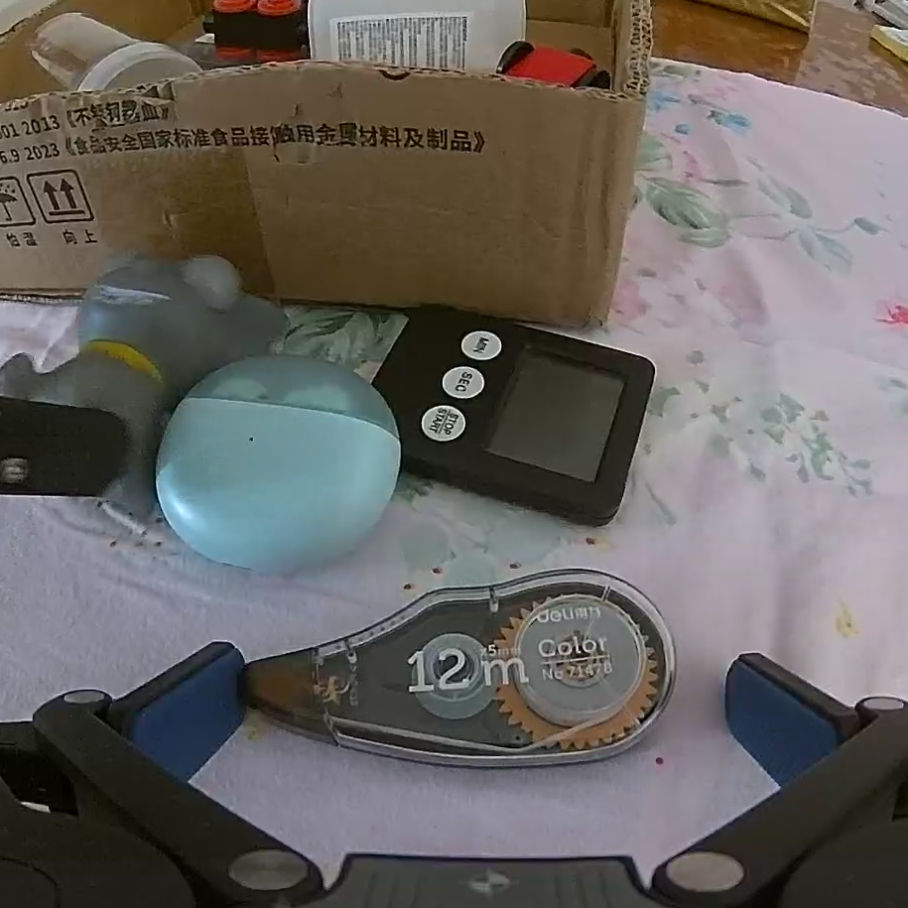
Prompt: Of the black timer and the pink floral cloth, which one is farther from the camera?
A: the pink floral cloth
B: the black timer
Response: A: the pink floral cloth

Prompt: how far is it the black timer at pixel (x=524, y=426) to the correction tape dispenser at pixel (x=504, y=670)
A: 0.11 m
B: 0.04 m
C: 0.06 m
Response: C: 0.06 m

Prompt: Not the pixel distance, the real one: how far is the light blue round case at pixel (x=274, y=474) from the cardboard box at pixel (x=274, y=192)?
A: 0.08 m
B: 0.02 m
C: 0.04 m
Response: A: 0.08 m

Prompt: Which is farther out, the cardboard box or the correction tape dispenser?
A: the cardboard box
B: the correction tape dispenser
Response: A: the cardboard box

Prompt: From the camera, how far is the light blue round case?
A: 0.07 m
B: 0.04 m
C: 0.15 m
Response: C: 0.15 m

